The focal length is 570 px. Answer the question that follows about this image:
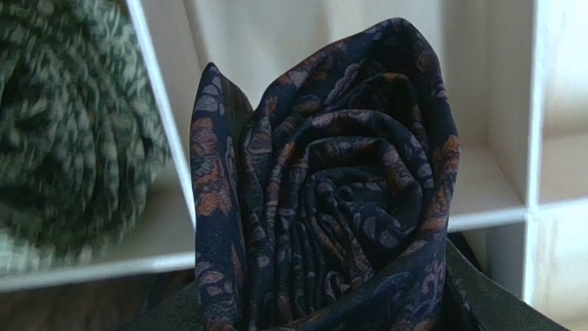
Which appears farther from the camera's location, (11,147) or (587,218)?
(587,218)

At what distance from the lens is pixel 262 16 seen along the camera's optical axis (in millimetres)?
199

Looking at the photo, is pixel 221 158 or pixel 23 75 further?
pixel 23 75

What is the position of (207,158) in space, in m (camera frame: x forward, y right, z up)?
(0.104, -0.015, 0.001)

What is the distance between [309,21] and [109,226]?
0.10 m

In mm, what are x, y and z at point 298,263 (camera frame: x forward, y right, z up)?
(102, 1, -18)

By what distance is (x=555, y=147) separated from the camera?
0.21 metres

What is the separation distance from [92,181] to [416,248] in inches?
5.33

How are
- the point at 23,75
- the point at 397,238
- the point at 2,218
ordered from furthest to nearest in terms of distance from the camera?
the point at 23,75
the point at 2,218
the point at 397,238

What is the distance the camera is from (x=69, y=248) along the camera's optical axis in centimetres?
18.7

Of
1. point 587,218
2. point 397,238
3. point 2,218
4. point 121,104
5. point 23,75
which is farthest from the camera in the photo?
point 587,218

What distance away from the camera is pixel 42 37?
0.18 metres

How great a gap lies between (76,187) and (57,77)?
3.6 centimetres

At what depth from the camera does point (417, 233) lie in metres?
0.10

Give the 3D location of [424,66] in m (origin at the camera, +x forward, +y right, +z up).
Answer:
(0.111, 0.026, 0.020)

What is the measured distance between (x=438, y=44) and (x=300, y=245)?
0.12 m

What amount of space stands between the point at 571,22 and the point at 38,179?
0.19m

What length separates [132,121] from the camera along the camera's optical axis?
0.666 ft

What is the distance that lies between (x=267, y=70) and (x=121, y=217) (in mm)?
73

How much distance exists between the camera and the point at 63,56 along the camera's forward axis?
0.19 metres

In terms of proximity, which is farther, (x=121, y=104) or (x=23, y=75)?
(x=121, y=104)

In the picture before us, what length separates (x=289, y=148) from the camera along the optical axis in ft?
0.36

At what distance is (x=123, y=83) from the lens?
198 millimetres
